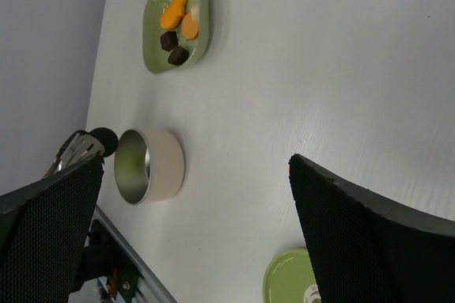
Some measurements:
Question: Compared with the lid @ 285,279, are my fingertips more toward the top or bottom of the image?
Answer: top

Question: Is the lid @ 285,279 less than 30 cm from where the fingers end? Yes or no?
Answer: yes

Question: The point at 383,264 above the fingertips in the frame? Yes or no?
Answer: no

